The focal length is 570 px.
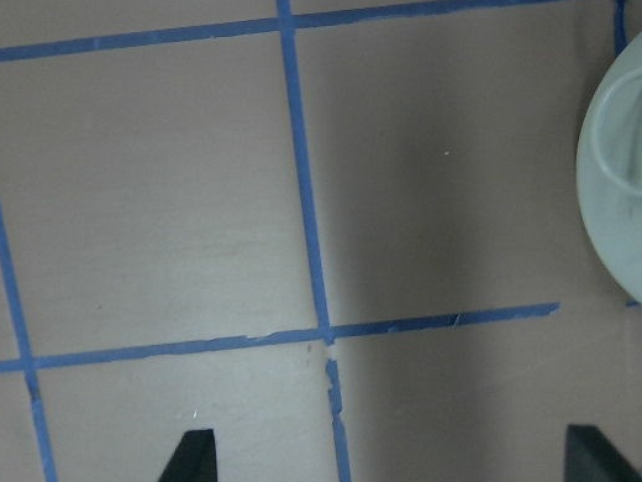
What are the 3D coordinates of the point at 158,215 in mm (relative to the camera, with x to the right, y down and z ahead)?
(-124, -19, 443)

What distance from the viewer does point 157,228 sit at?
444mm

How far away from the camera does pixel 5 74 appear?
43.1 centimetres

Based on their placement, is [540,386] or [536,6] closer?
[536,6]

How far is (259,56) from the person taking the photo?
0.423 metres

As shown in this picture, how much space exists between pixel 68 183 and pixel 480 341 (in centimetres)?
34.1

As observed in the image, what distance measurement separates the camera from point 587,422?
456 millimetres

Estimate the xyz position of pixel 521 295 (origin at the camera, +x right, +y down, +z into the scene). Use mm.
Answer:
(157, 43, 442)

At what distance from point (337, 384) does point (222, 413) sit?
0.095m

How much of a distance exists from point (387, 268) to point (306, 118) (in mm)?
130

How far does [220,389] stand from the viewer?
461 mm

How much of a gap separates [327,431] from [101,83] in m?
0.320

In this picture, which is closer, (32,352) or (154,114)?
(154,114)

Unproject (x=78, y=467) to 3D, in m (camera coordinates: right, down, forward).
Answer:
(-0.198, 0.185, 0.475)

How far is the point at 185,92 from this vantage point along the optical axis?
429 millimetres

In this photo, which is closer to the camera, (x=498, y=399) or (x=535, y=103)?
(x=535, y=103)

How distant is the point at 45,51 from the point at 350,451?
1.267 ft

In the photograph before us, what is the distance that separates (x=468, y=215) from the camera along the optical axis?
1.427 feet

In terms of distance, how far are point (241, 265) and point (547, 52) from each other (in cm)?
27.9

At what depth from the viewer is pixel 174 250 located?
0.446 m

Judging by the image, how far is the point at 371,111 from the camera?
426 mm
